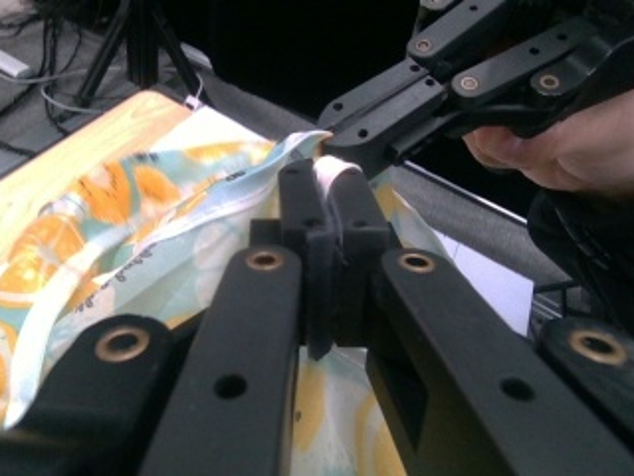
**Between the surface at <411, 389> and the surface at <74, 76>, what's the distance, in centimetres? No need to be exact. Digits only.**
170

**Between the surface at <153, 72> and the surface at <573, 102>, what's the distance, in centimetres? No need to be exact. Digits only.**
159

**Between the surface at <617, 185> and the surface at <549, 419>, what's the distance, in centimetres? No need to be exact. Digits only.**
21

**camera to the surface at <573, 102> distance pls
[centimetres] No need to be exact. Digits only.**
14

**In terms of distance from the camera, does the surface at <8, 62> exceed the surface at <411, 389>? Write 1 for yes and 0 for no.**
1

